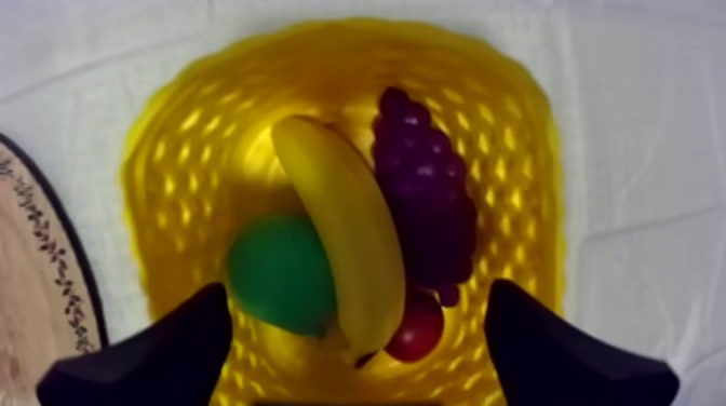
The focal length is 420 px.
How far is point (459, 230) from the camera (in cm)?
21.1
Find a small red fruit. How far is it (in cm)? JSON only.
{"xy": [418, 328], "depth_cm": 22.6}
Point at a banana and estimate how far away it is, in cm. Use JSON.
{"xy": [344, 238], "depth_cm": 19.0}
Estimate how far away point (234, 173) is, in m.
0.223
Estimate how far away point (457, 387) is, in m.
0.232
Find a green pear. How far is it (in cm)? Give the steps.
Position in the image: (277, 272)
Endpoints: (274, 215), (286, 329)
Size in the image = sqrt((286 - 274)^2 + (329 - 215)^2) = 115 px
Real size ≈ 5.9 cm
Depth = focal length * real size / size in the image = 420 * 5.9 / 115 = 21.5 cm
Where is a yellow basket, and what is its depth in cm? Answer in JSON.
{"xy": [173, 162], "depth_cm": 16.3}
